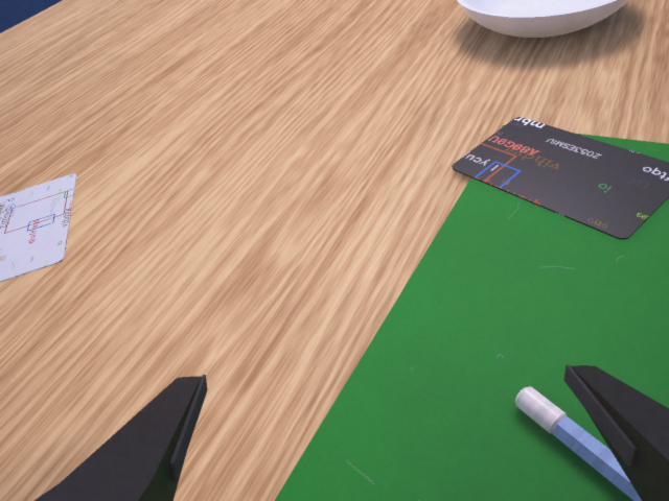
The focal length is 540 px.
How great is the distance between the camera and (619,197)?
22.3 cm

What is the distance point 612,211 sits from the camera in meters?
0.218

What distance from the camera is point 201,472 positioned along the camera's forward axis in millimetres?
174

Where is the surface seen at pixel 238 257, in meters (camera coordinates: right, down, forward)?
(-0.044, 0.003, 0.247)

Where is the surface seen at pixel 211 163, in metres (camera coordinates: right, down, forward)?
(-0.071, -0.050, 0.312)

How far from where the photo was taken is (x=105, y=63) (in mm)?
469

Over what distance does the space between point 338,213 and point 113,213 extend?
0.417 feet

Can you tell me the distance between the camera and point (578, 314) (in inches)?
7.35

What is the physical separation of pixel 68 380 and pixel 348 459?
0.392 ft

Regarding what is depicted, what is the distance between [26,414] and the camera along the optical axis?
204 millimetres

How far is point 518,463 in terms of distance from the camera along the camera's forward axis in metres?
0.154

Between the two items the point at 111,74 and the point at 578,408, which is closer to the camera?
the point at 578,408

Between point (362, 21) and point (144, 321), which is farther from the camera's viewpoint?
point (362, 21)

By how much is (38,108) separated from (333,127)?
10.20 inches

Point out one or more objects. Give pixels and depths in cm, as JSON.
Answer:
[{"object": "bowl", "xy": [538, 22], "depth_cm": 31.4}, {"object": "card", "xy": [571, 175], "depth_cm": 23.9}]

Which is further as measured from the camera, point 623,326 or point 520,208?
point 520,208

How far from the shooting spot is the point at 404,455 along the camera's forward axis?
16.2 centimetres

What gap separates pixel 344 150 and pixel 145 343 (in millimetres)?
144
